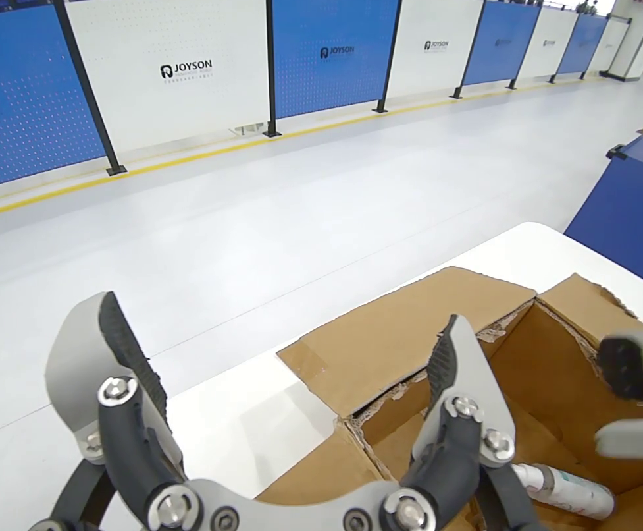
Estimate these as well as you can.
Which of the box wall located at [555, 370] and the spot at [241, 110] is at the front, depth-wise?
The box wall located at [555, 370] is in front.
How much farther from the camera is the spot at [239, 103] than the spot at [203, 24]?
Close to 0.45 m.
Along the viewing direction, how far away is the spot at [444, 317]?
The depth is 0.36 m.
